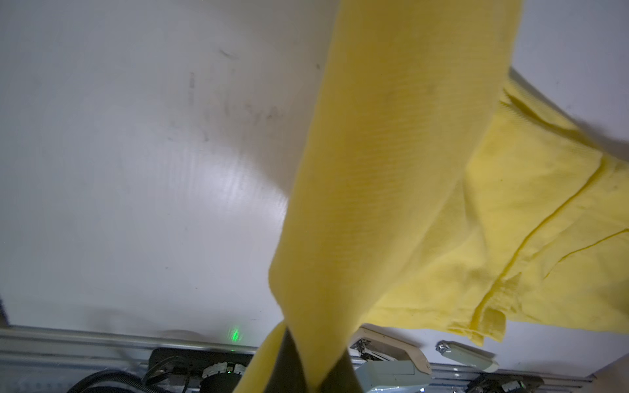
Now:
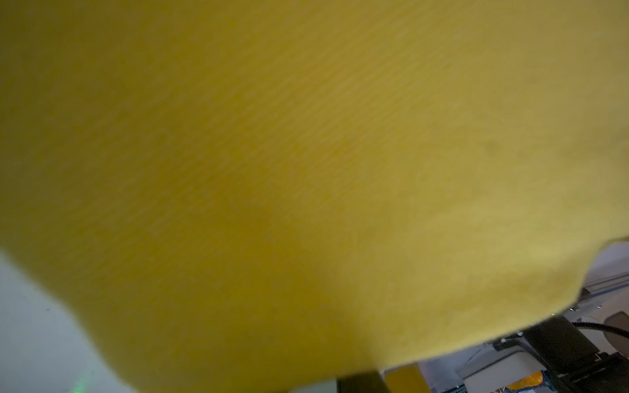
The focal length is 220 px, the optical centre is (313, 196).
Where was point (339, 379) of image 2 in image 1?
moved
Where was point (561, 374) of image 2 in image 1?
out of view
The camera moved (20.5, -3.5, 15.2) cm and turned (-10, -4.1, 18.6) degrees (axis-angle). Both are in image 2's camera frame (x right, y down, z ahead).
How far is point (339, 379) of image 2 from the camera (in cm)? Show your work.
Match in image 1: it moved, so can't triangulate
Depth by eye ~ 6.5 cm
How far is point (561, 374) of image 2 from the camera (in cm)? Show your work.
Match in image 1: out of view, so can't triangulate
Depth by eye ~ 29.7 cm
